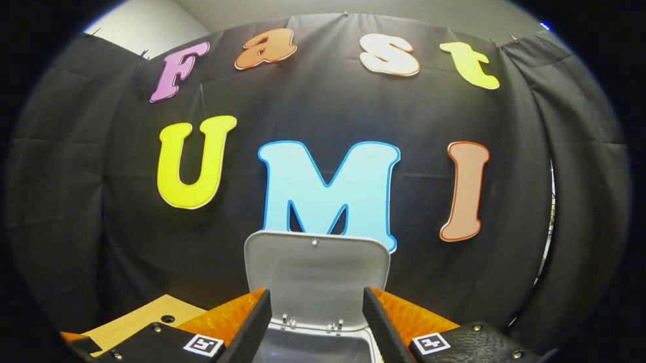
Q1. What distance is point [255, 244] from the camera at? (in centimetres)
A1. 24.5 cm

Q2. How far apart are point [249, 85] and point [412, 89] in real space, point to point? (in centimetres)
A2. 45.3 cm

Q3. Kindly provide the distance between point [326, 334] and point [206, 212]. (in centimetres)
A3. 45.5 cm

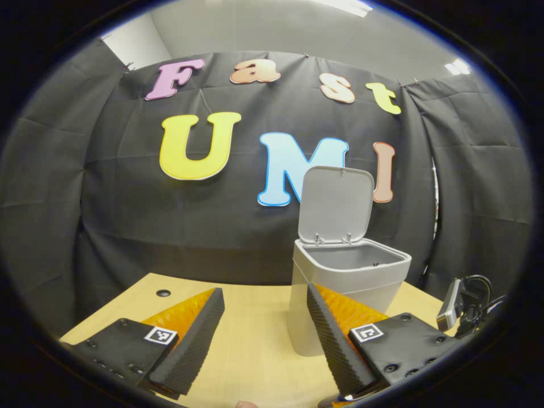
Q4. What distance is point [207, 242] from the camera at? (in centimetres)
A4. 65.9 cm

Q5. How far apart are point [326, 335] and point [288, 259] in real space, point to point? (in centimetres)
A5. 64.4 cm

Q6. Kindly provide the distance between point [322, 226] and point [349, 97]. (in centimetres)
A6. 78.8 cm

